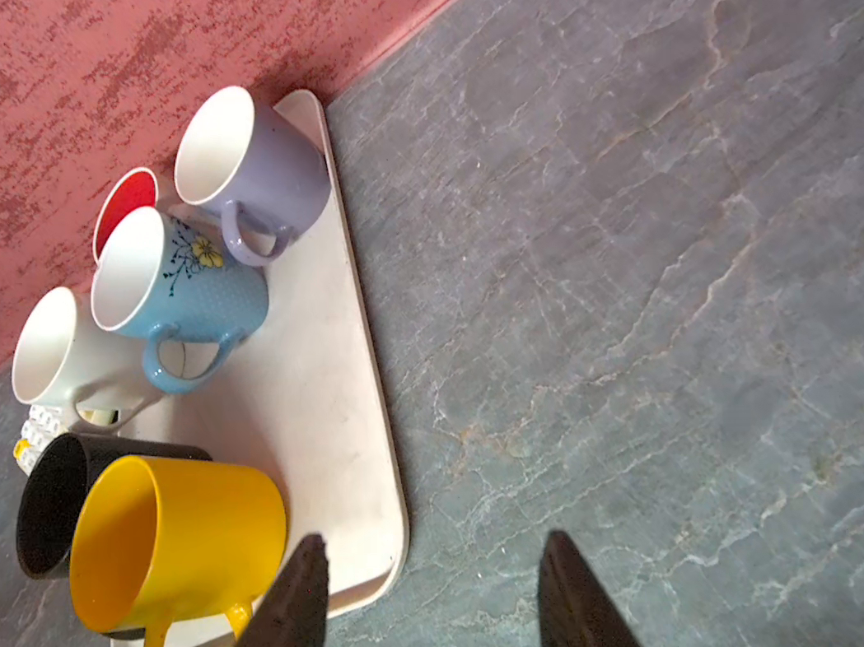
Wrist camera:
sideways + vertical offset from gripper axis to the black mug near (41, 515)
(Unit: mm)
254 mm left, 229 mm down
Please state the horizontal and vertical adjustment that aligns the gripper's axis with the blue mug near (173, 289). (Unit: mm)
160 mm left, 96 mm down
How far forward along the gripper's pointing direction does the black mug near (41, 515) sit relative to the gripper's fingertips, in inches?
7.9 in
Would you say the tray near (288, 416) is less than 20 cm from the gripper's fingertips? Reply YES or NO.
NO
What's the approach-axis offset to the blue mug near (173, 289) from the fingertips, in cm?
25.4 cm
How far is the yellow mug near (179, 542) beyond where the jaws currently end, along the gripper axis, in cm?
13.5 cm
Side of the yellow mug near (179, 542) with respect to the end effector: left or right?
Left
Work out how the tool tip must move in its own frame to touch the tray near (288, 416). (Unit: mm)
92 mm left, 188 mm down, 243 mm forward
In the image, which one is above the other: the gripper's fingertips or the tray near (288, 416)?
The tray near (288, 416)
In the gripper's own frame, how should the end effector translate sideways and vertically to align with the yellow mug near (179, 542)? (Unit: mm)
126 mm left, 171 mm down
